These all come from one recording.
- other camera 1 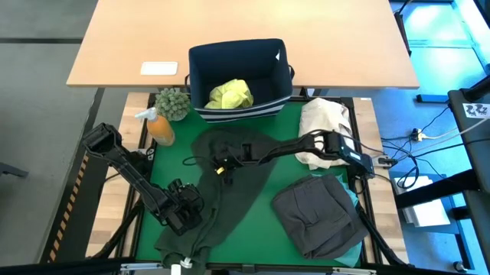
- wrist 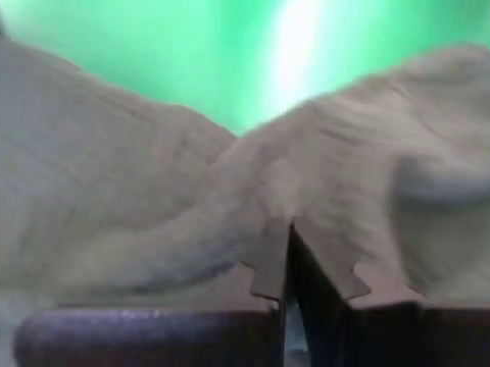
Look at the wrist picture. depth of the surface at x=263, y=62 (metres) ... 0.178
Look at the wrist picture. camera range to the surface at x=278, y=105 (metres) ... 0.169
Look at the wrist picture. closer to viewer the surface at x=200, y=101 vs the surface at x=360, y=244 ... surface at x=360, y=244
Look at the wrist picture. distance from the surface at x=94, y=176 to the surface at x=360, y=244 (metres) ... 0.100
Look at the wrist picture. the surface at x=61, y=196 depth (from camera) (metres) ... 0.124
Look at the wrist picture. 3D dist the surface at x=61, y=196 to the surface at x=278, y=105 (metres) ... 0.106
